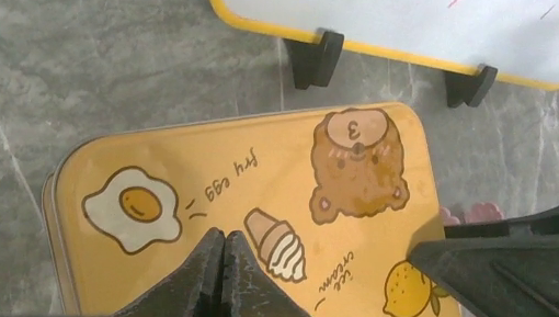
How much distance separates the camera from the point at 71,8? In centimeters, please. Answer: Approx. 22.7 cm.
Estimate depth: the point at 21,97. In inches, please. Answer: Approx. 8.2 in.
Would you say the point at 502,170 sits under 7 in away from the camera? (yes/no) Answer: No.
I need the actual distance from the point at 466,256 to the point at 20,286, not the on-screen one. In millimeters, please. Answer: Approx. 204 mm.
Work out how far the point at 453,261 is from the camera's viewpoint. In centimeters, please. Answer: Approx. 22.8 cm.
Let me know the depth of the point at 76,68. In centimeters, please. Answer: Approx. 22.4 cm.
